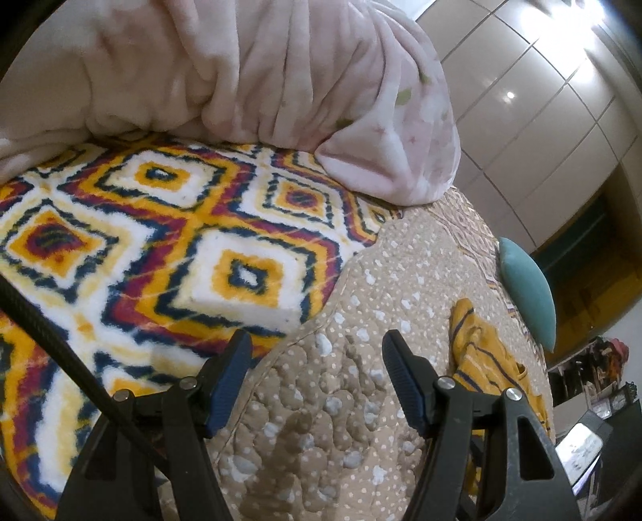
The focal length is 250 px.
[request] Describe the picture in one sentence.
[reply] Black gripper fingers hover over a bed covered with a beige quilted spread, a colourful diamond-patterned blanket and a bunched pale pink blanket, with a tiled floor beyond.
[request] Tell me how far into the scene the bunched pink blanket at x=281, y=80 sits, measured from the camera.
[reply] 7.4 in
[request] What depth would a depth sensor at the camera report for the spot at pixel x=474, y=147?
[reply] 58.1 in
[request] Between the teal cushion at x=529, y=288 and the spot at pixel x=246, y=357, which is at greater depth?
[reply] the teal cushion at x=529, y=288
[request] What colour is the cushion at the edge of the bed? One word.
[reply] Teal
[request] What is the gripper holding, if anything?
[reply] Nothing visible between its fingers
